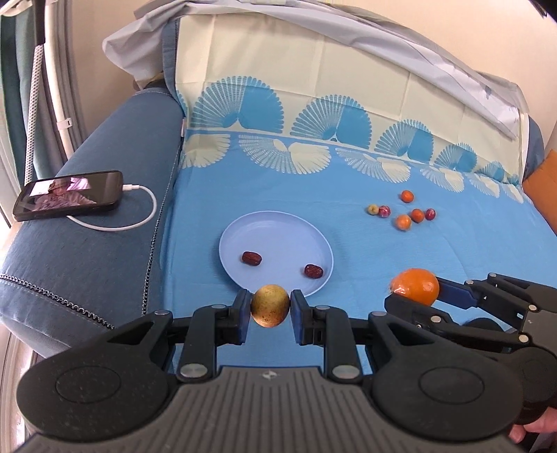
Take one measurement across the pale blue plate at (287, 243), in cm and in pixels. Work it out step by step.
Real span: about 20.0 cm
Edges: (219, 249), (332, 256)
Span in pixels = sqrt((332 - 219)^2 + (256 - 249)^2) = 113 px
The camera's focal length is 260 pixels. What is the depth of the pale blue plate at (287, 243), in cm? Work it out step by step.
Distance = focal length * real span / span in pixels = 260 * 20.0 / 113 = 46.0 cm
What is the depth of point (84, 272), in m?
0.219
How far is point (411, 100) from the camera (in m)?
0.707
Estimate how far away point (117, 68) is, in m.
0.672
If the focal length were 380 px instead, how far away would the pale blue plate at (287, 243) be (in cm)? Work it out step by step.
Distance = focal length * real span / span in pixels = 380 * 20.0 / 113 = 67.3 cm
